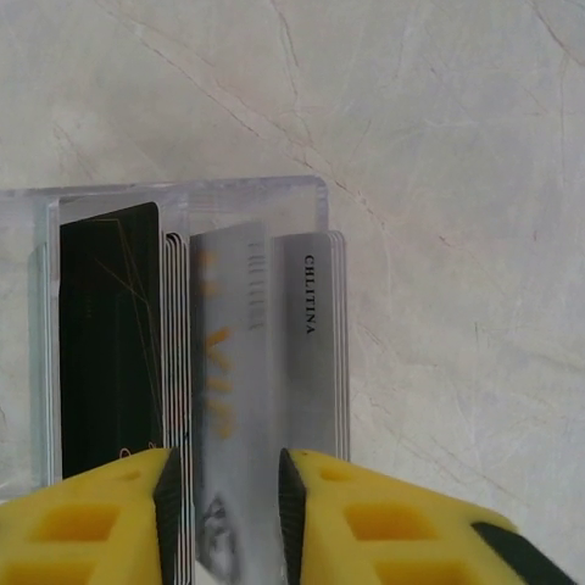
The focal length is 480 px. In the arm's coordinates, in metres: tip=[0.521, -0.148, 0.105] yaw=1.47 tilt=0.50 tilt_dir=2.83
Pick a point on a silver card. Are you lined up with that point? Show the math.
Silver card: pixel (234, 366)
Going straight down, the gripper lands at: (219, 444)
Error right in the image ≈ 0.004 m
Error up in the image ≈ 0.020 m
Image right, in the arm's axes = (cos(yaw), sin(yaw)) = (cos(1.47), sin(1.47)) = (0.101, 0.995)
Image up, in the arm's axes = (-sin(yaw), cos(yaw)) = (-0.995, 0.101)
Move = error right × image right + error up × image up = 0.004 × (0.101, 0.995) + 0.020 × (-0.995, 0.101) = (-0.019, 0.006) m
Target = tip + move = (0.521, -0.148) + (-0.019, 0.006) = (0.502, -0.142) m
Distance to move = √((-0.019)² + 0.006²) = 0.01992 m
Lined up (within 0.02 m)? 0.01992 < 0.02, so yes
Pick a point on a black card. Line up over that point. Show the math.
Black card: pixel (106, 341)
Going straight down, the gripper lands at: (219, 444)
Error right in the image ≈ -0.028 m
Error up in the image ≈ 0.024 m
Image right, in the arm's axes = (cos(yaw), sin(yaw)) = (cos(1.47), sin(1.47)) = (0.101, 0.995)
Image up, in the arm's axes = (-sin(yaw), cos(yaw)) = (-0.995, 0.101)
Move = error right × image right + error up × image up = -0.028 × (0.101, 0.995) + 0.024 × (-0.995, 0.101) = (-0.027, -0.025) m
Target = tip + move = (0.521, -0.148) + (-0.027, -0.025) = (0.494, -0.173) m
Distance to move = √((-0.027)² + (-0.025)²) = 0.037 m
Lined up already (within 0.02 m)? 0.037 ≥ 0.02, so no
